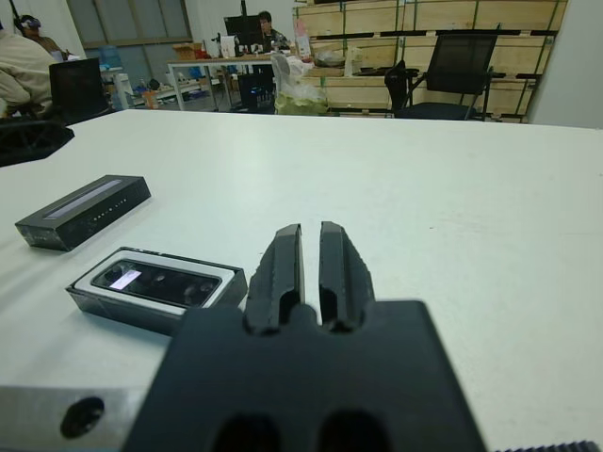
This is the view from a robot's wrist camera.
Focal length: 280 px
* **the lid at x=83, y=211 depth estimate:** 25.8 centimeters
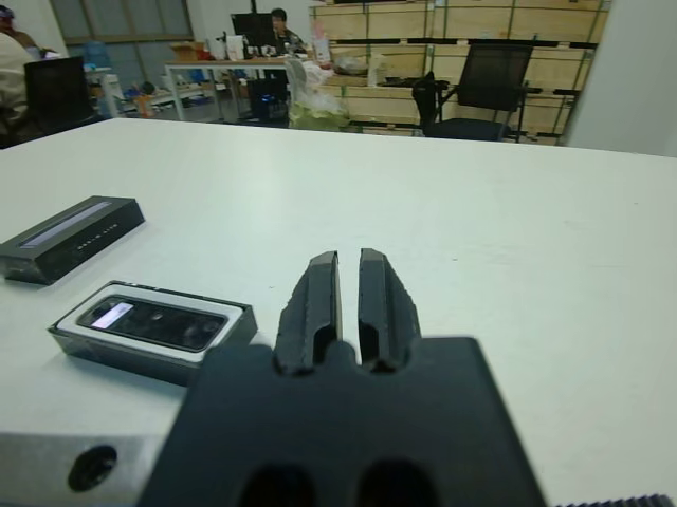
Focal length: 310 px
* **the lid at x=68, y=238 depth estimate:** 25.3 centimeters
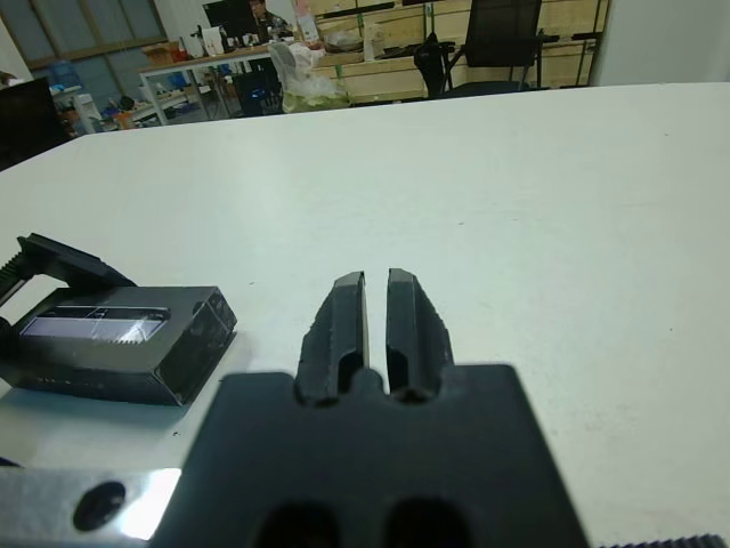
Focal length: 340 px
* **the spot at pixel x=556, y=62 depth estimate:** 207.4 centimeters
